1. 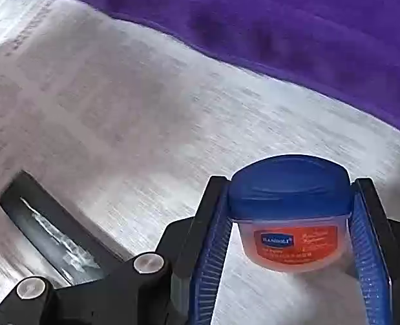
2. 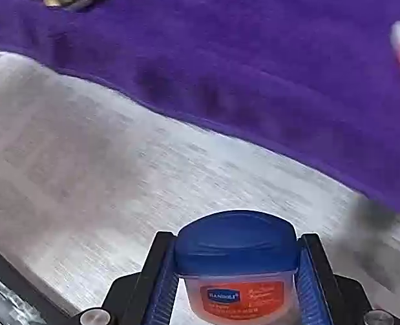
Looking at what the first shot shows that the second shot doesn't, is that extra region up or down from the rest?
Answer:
Down.
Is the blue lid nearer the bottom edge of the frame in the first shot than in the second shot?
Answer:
No.
